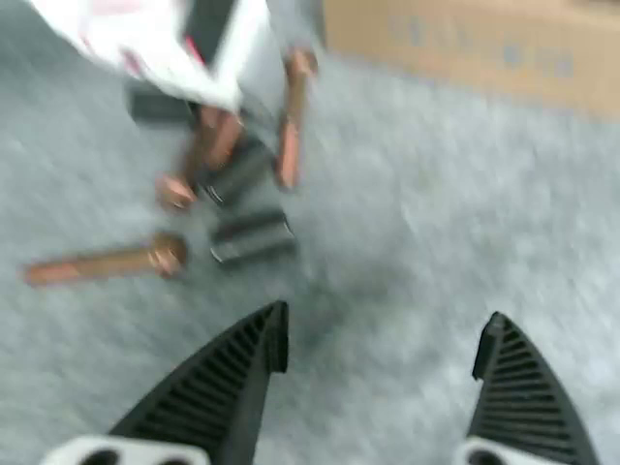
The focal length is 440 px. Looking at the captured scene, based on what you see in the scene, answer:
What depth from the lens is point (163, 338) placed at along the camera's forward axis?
0.187 metres

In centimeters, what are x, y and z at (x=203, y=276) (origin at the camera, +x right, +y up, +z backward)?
(-5.3, -2.0, -19.6)

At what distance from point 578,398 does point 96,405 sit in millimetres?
189

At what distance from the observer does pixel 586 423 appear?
6.36 inches

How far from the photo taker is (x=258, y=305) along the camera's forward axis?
189mm

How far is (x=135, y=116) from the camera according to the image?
0.221m

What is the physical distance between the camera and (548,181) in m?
0.200

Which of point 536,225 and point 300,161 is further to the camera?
point 300,161

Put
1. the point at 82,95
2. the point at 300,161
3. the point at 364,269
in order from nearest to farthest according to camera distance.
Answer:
1. the point at 364,269
2. the point at 300,161
3. the point at 82,95

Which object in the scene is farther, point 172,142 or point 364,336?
point 172,142

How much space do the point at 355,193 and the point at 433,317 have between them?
67mm

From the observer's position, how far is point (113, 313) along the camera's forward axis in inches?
7.60

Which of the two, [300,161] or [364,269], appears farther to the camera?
[300,161]

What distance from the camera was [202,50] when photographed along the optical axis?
159 millimetres

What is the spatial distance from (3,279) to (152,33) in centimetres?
13.7

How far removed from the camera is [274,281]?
7.58 inches

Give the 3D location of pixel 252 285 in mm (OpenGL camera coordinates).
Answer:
(-30, -23, -193)

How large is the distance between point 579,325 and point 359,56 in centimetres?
16.5

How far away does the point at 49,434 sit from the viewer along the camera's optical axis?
0.175 meters

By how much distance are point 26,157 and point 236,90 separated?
13.1 centimetres

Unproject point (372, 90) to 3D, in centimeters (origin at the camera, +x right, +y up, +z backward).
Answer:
(2.7, 7.4, -22.9)

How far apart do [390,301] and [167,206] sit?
0.115m

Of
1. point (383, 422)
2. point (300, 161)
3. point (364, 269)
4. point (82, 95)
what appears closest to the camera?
point (383, 422)
